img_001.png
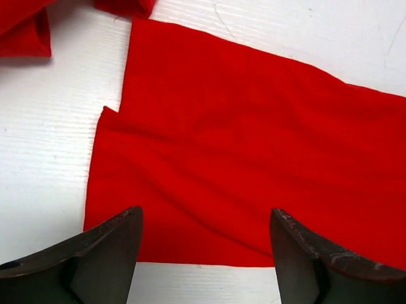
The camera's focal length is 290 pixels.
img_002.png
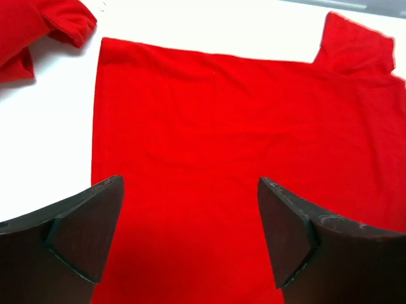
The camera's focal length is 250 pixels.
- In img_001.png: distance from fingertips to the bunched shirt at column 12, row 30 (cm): 18.9
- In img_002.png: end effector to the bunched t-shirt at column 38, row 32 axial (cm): 21.4
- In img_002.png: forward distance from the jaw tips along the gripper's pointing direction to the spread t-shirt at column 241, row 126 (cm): 19.4
